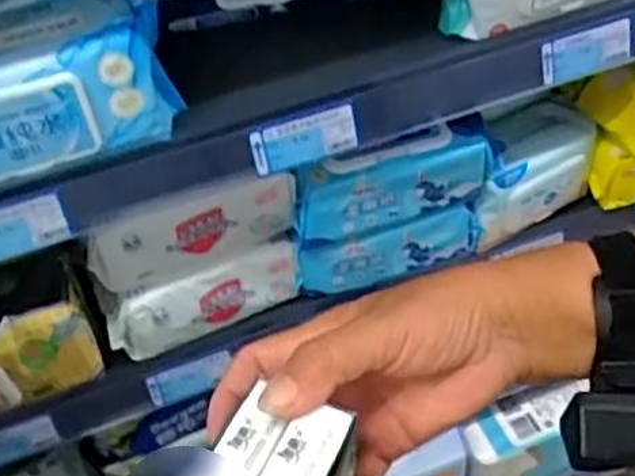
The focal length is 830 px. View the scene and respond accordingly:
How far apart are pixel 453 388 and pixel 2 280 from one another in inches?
17.69

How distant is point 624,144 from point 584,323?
18.47 inches

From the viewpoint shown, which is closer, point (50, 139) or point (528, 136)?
point (50, 139)

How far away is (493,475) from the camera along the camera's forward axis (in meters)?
1.144

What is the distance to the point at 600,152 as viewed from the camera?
840 mm

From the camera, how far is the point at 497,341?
0.384 m

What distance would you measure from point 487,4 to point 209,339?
0.390 meters

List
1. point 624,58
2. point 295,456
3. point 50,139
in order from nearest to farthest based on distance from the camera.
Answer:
1. point 295,456
2. point 50,139
3. point 624,58

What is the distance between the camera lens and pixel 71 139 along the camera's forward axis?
561mm

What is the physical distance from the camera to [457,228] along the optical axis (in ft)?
2.616

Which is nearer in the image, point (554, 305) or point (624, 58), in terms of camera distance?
point (554, 305)

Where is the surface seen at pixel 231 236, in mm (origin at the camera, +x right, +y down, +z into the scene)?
(-75, -1, 722)

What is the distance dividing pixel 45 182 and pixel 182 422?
37.2cm

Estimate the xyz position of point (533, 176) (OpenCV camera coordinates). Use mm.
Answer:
(206, -58, 790)

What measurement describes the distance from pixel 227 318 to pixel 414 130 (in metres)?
0.250

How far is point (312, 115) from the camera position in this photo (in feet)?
2.044

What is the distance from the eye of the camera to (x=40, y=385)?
0.721 m

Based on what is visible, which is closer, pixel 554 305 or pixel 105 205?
pixel 554 305

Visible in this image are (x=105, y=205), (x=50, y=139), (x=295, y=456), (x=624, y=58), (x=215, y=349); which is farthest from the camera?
(x=215, y=349)

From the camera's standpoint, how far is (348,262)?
0.782 metres

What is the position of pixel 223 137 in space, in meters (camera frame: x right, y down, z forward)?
(-0.070, -0.074, 0.615)

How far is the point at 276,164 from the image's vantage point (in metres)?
0.631

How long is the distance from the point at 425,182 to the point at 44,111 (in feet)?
1.108
